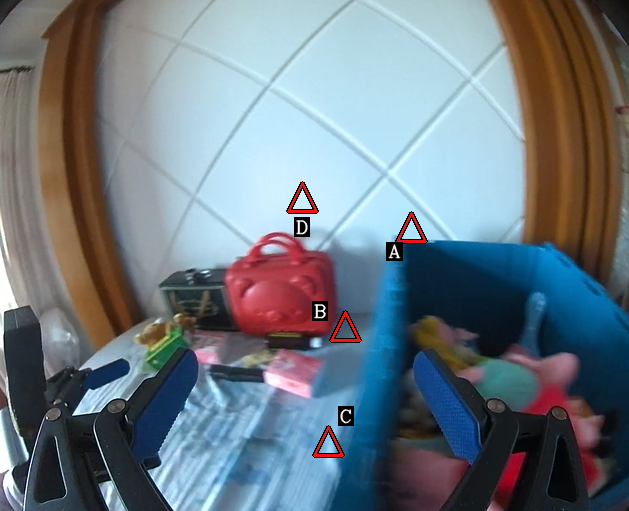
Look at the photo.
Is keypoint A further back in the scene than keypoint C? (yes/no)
yes

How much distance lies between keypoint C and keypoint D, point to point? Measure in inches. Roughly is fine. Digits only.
24

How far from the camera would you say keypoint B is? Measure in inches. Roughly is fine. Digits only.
30

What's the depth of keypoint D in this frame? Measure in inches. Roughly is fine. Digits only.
29

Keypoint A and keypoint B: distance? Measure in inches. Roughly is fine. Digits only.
14

